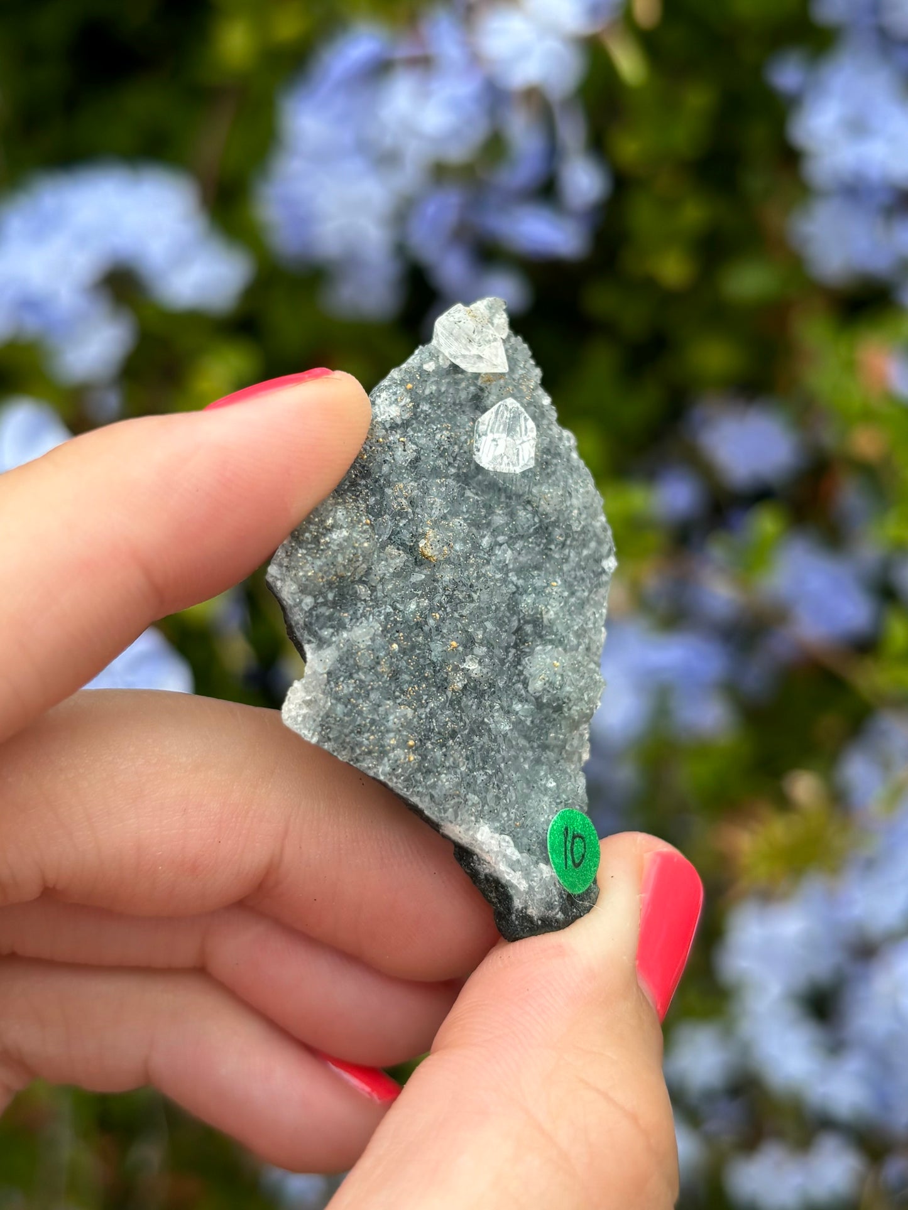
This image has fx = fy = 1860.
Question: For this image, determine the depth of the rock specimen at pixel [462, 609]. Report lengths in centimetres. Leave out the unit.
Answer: 16.3

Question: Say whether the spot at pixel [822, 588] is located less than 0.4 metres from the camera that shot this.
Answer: yep

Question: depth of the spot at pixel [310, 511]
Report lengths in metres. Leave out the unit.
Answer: 0.159

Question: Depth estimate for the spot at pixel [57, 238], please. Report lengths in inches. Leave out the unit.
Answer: 8.6

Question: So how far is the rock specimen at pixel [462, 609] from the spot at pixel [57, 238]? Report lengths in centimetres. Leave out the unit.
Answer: 8.5

